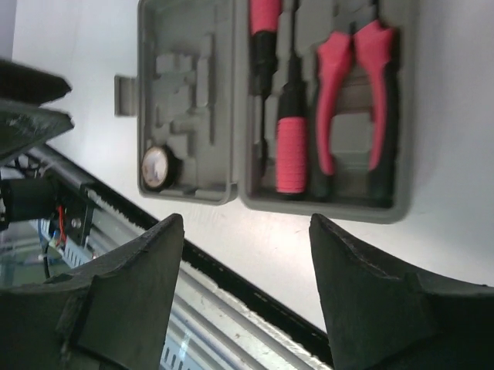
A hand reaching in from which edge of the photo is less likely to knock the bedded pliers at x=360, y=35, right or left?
left
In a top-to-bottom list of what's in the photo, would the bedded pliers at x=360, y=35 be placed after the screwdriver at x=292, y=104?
no
